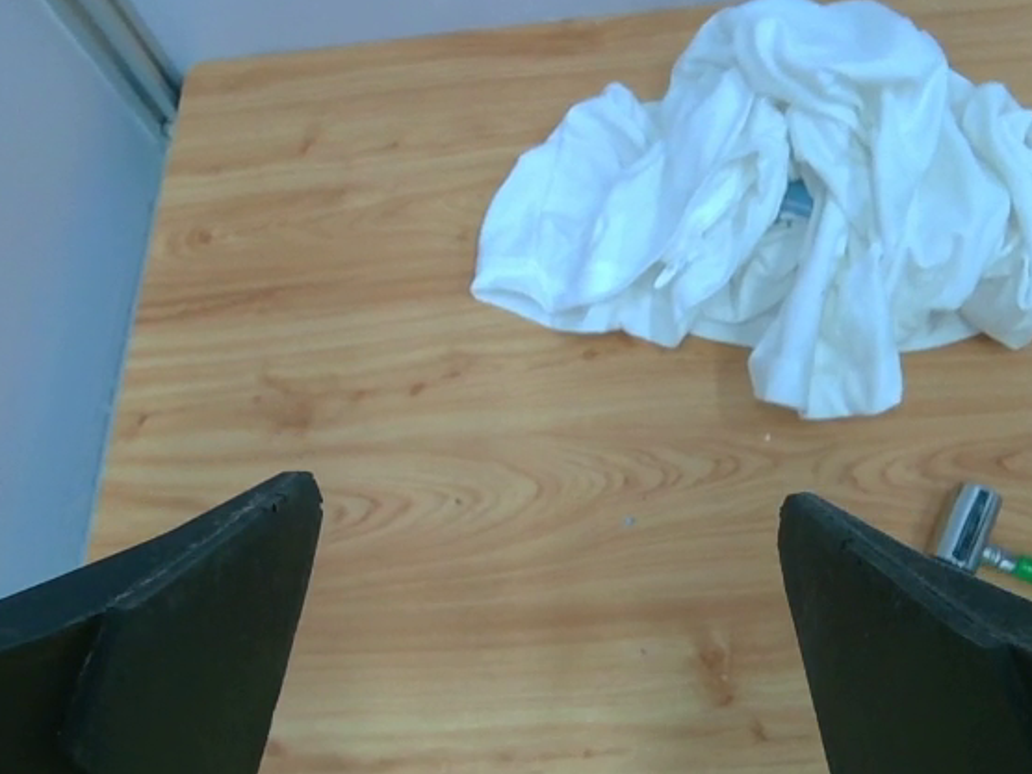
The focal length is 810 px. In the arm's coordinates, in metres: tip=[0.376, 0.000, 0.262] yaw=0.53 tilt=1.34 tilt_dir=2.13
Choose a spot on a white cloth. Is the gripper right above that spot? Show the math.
White cloth: at (864, 173)
Going straight down, the gripper lands at: (619, 686)
Error right in the image ≈ 0.121 m
Error up in the image ≈ 0.209 m
Image right, in the arm's axes = (cos(yaw), sin(yaw)) = (cos(0.53), sin(0.53)) = (0.863, 0.506)
Image up, in the arm's axes = (-sin(yaw), cos(yaw)) = (-0.506, 0.863)
Move = error right * image right + error up * image up = 0.121 * (0.863, 0.506) + 0.209 * (-0.506, 0.863) = (-0.001, 0.242) m
Target = tip + move = (0.376, 0.000) + (-0.001, 0.242) = (0.375, 0.242) m
Length of the move = sqrt((-0.001)^2 + 0.242^2) = 0.242 m
Lined up (within 0.02 m)? 0.242 >= 0.02, so no
